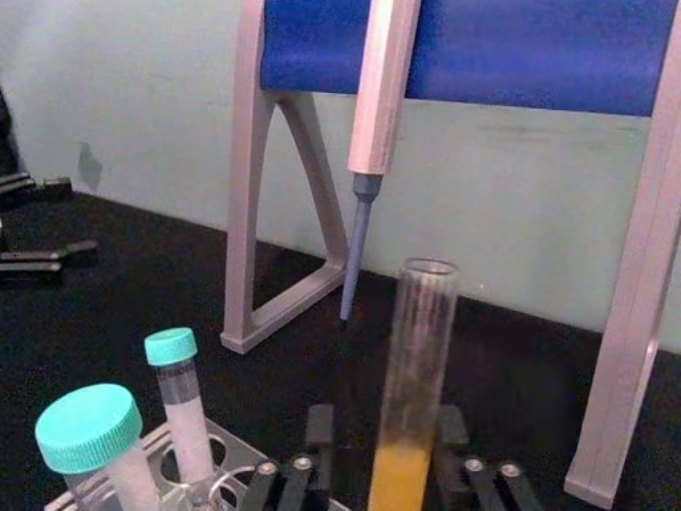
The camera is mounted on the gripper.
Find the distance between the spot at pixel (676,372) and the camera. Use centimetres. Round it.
Depth: 37 centimetres.
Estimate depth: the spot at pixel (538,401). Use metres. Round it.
I'd estimate 0.36 metres.
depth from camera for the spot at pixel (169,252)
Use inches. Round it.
The spot at pixel (169,252) sits about 24 inches away.
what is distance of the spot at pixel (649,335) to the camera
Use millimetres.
The spot at pixel (649,335) sits about 254 millimetres away.
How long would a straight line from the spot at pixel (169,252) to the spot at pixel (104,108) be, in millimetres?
259 millimetres
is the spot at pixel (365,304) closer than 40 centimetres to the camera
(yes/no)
No
